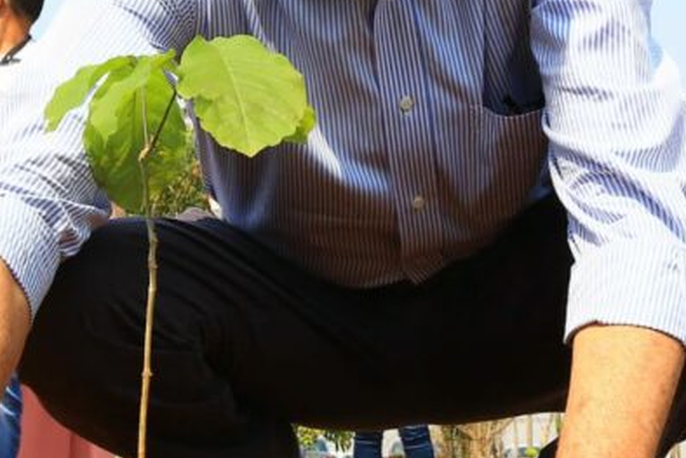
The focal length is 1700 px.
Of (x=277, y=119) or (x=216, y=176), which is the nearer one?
(x=277, y=119)

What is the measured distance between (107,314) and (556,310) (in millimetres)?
729

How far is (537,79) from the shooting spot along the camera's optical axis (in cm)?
278

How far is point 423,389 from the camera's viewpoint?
294cm

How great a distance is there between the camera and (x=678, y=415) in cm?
285

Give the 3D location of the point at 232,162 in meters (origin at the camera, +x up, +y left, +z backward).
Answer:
(0.11, 0.19, -2.91)

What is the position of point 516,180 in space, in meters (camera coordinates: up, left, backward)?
(0.08, -0.28, -2.79)

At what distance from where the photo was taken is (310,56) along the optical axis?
270 cm

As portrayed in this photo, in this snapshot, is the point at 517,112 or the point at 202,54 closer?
the point at 202,54

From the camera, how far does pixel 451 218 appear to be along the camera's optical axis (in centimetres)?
281

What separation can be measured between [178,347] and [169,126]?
0.79m

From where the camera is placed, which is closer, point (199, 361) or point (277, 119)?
point (277, 119)

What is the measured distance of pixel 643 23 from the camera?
99.8 inches

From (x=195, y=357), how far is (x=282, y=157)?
0.37m

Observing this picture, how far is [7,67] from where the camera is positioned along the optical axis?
6765mm

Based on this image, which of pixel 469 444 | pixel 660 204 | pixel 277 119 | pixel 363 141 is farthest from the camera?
pixel 469 444

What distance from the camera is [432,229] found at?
280cm

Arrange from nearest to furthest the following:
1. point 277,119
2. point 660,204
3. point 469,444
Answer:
point 277,119
point 660,204
point 469,444

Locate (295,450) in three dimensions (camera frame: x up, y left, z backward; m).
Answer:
(-0.39, 0.09, -3.04)

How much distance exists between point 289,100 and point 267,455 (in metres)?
1.14

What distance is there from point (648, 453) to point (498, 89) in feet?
2.78

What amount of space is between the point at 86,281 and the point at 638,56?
0.91 meters

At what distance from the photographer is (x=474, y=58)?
2694mm
